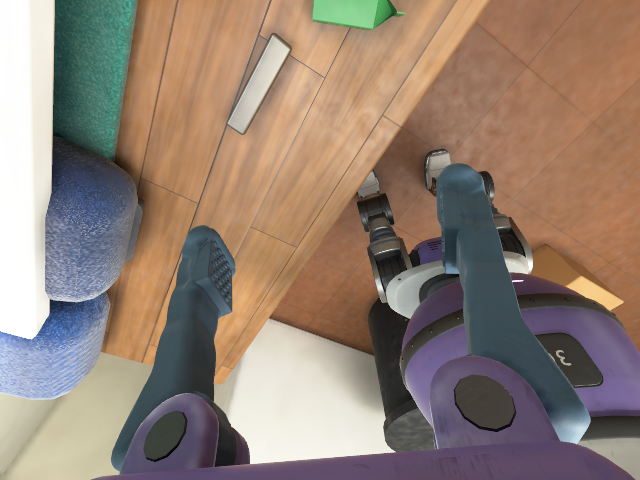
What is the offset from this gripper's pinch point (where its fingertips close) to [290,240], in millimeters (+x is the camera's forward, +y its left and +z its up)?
(588, 78, -10)

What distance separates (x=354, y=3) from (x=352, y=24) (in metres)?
0.025

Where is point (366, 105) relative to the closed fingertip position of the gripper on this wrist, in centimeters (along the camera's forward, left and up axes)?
(40.6, -8.7, 24.9)

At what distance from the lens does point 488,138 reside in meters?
1.254

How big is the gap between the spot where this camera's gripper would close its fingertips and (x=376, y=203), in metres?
0.910

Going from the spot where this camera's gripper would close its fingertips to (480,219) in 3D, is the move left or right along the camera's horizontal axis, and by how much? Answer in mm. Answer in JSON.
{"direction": "right", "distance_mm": 50}

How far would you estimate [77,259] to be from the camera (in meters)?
0.546

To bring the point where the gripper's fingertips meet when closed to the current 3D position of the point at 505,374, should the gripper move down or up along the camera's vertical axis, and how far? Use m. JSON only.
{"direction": "down", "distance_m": 0.034}

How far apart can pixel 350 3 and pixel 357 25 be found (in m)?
0.029

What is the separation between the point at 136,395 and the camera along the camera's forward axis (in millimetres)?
2072

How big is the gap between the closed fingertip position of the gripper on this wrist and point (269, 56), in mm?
468

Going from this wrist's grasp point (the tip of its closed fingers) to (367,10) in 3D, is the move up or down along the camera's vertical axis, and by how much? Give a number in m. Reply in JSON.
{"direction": "up", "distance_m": 0.334}

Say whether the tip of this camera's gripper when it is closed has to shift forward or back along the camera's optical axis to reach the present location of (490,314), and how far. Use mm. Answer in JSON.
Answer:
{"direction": "back", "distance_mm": 71}

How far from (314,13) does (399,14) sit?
0.131 metres

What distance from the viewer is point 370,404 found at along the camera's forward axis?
1.832 metres

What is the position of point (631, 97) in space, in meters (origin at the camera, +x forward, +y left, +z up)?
(1.156, -1.276, 0.584)

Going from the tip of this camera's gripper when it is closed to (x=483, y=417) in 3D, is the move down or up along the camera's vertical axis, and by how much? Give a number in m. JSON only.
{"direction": "down", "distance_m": 0.039}

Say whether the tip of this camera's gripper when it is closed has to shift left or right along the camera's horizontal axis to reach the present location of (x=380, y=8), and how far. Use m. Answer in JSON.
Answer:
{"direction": "right", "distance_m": 0.088}

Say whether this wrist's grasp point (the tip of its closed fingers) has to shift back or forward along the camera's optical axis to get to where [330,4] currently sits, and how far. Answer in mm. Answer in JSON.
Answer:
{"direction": "forward", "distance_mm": 282}

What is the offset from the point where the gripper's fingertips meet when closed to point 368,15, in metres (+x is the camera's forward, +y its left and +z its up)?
(0.290, -0.071, 0.329)
